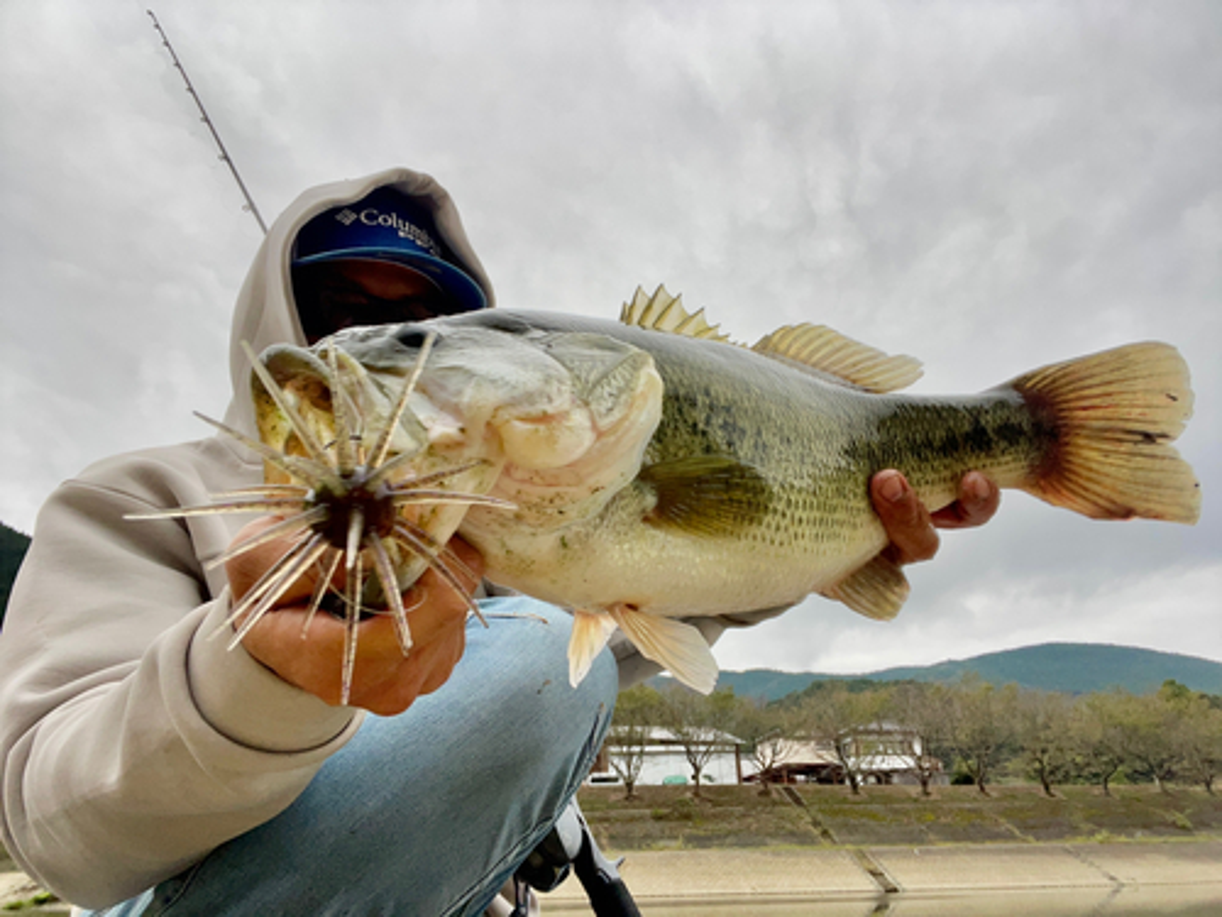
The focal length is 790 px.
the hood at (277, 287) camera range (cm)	75.7
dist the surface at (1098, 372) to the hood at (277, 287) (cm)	78.3
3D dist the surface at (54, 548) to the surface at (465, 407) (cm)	38.3
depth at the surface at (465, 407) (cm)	37.7
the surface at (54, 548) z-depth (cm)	55.9
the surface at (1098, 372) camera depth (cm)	74.1
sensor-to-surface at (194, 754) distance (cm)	39.6
